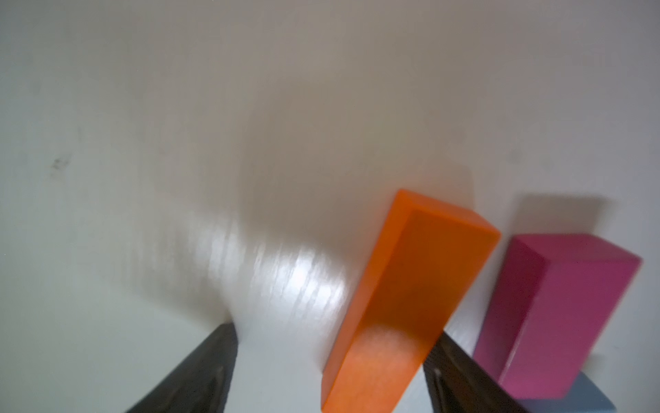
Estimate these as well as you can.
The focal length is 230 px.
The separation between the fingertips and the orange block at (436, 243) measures 60 mm.
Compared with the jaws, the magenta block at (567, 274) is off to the right.
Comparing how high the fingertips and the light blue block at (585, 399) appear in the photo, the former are higher.
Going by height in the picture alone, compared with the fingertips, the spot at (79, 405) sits lower.
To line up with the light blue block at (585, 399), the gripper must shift right.
